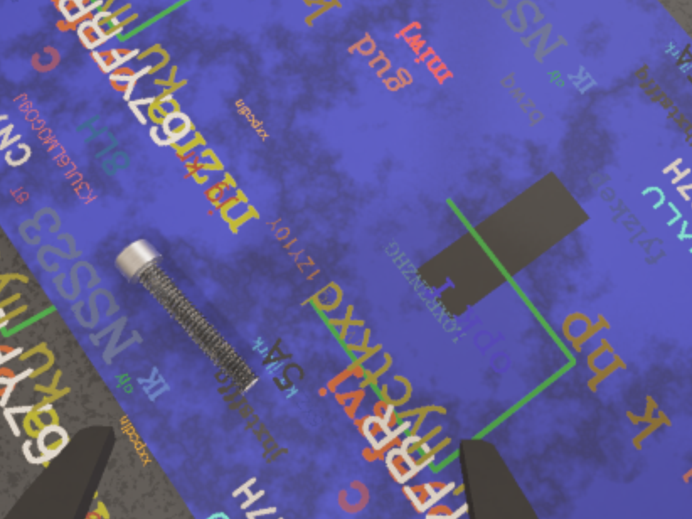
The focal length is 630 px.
From the camera's viewpoint, the farther of the bolt located at 182,310 and the point at 505,95 is the point at 505,95.
Measured point to point, the point at 553,327 and the bolt located at 182,310 are 0.143 m apart.
The point at 411,329 is at a depth of 0.248 m.
